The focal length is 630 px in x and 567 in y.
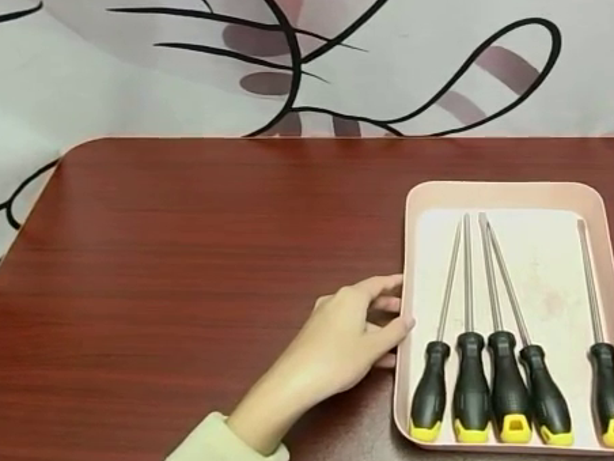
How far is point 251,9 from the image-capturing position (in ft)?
1.878

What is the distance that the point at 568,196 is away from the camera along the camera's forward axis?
621mm

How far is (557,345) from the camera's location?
52.5cm

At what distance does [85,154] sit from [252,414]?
47.6 centimetres

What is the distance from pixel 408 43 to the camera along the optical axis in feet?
1.899

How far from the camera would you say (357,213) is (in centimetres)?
66.6

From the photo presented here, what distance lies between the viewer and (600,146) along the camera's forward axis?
26.80 inches

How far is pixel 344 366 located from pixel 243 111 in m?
0.366

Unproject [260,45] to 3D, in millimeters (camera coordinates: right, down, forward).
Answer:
(-45, -201, 615)

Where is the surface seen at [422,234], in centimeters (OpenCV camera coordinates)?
(11.3, 0.4, 60.9)

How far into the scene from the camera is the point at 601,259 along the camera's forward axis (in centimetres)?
54.0

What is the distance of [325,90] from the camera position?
2.167 ft

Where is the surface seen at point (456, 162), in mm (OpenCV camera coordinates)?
(168, -84, 694)

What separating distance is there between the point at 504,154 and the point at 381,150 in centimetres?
14.2

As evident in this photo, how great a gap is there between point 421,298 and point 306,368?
6.49 inches

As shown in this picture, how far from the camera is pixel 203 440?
42.7 cm
